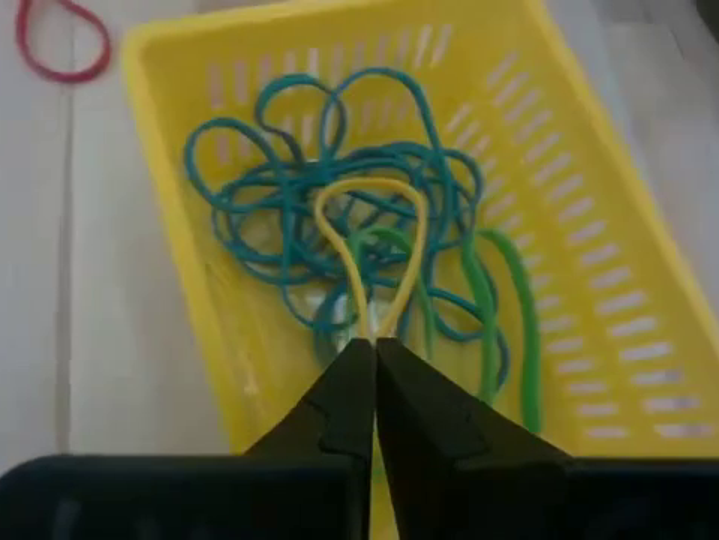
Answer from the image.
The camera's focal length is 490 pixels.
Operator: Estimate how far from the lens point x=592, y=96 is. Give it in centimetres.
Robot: I'd say 13.4 centimetres.
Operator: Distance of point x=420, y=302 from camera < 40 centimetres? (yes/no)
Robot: Yes
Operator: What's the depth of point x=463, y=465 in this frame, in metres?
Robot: I'd estimate 0.058 metres.
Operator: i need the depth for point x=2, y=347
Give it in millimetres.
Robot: That's 135 millimetres.
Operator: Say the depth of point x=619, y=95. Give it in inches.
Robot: It's 8.5 inches away.
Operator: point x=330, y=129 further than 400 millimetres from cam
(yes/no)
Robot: No
